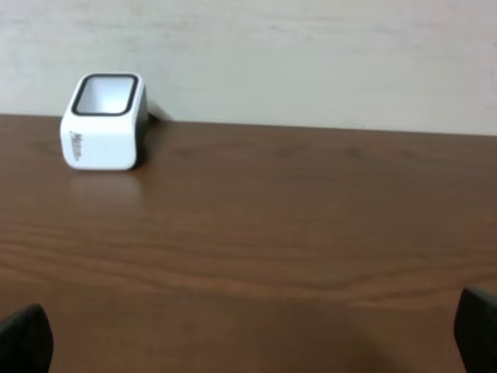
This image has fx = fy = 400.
[request] How far does the white desktop scanner near (106, 117) sit from the gripper fingertips, in mm? No need to be exact. Spell it out.
[reply] four hundred twenty millimetres
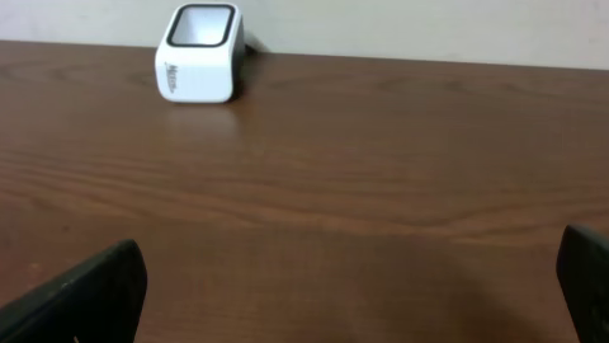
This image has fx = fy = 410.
[request] How far does the white desktop scanner near (202, 50) sit from the gripper fingertips, in mm? No need to be exact. Spell it out.
[reply] four hundred eighteen millimetres
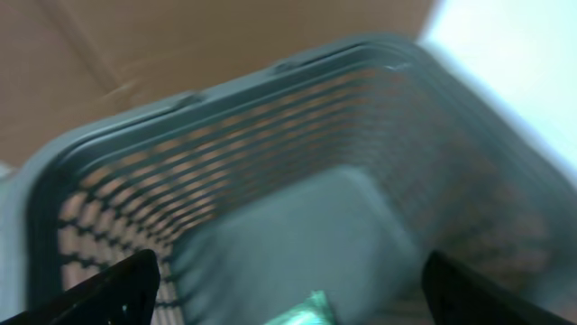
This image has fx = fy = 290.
[request] How far does the basket near (291, 179) sit from the gripper fingertips, in mm? No need to be exact. Spell it out.
[reply] three hundred ninety-eight millimetres
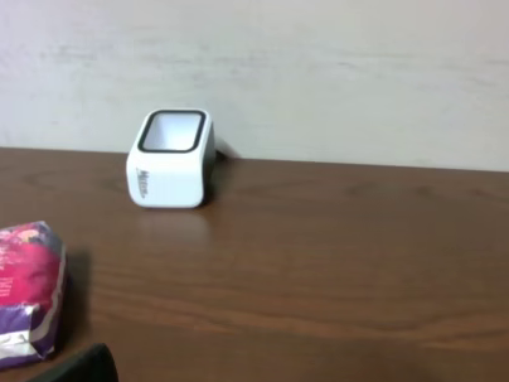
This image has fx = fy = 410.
[request] How far does the white desktop scanner near (170, 158) sit from the gripper fingertips, in mm? No need to be exact. Spell it out.
[reply] four hundred sixteen millimetres
